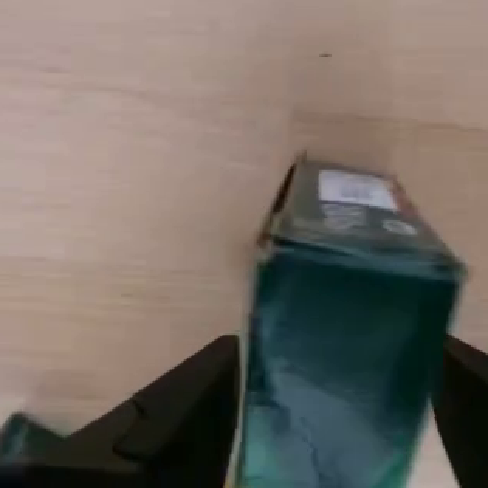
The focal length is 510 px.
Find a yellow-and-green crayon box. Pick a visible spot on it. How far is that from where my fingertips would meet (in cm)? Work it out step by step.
Where the fingertips would meet: at (340, 356), depth ≈ 10.9 cm
Yellow-and-green crayon box: at (346, 366), depth ≈ 7.0 cm
Ahead = object depth - fingertip depth = 7.0 - 10.9 = -3.9 cm
Right of the fingertips ≈ -0.3 cm
Down from the fingertips ≈ -0.5 cm
Distance = sqrt(ahead^2 + right^2 + down^2) = sqrt((-3.9)^2 + (-0.3)^2 + (-0.5)^2) = 3.9 cm
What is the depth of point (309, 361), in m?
0.069
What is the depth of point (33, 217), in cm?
13.6
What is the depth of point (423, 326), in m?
0.069
